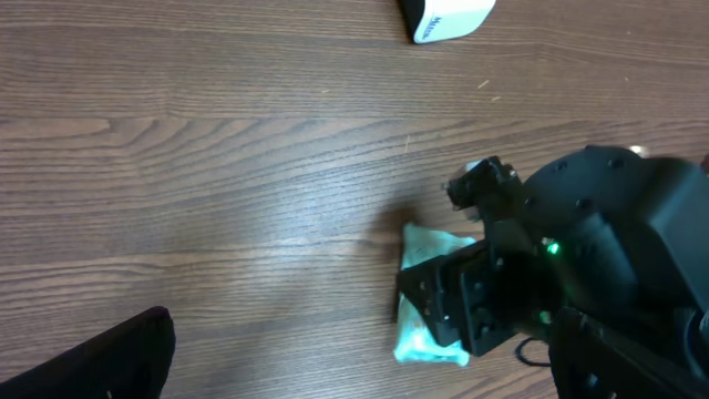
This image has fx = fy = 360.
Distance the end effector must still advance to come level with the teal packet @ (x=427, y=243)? 24.6 centimetres
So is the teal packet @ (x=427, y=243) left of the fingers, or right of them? right
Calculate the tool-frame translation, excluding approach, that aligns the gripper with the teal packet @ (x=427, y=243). right: 7.4 centimetres, down: 13.2 centimetres
